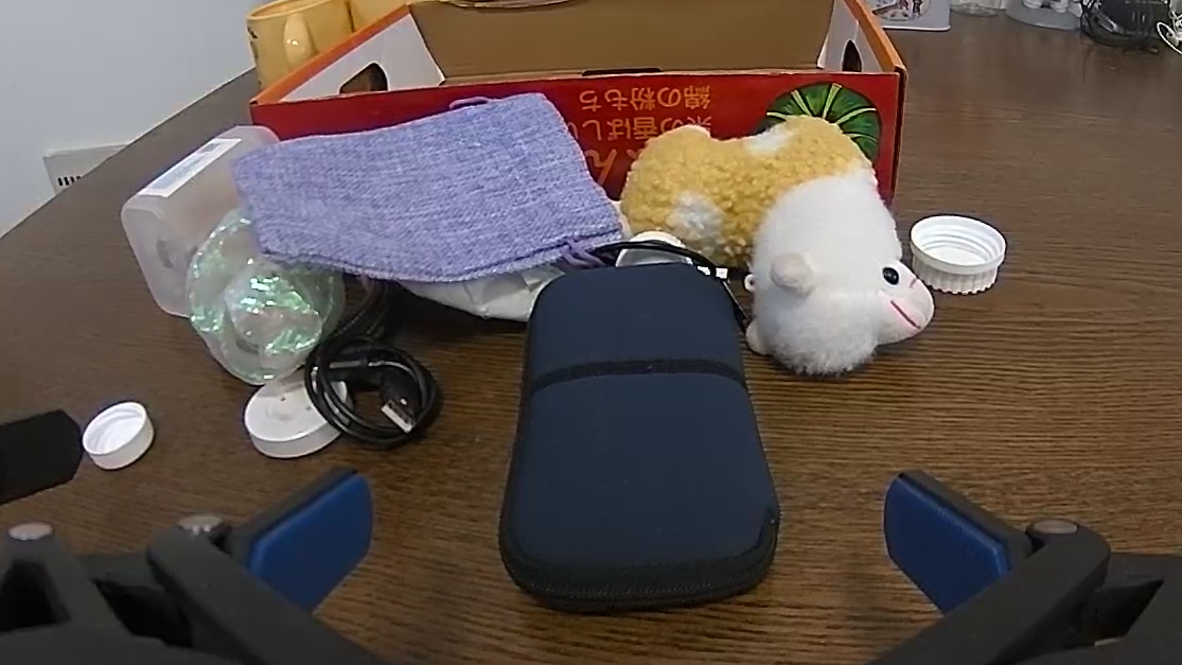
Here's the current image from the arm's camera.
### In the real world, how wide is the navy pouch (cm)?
6.9 cm

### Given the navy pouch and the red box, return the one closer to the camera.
The navy pouch

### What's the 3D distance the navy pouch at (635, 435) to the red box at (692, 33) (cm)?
40.3 cm

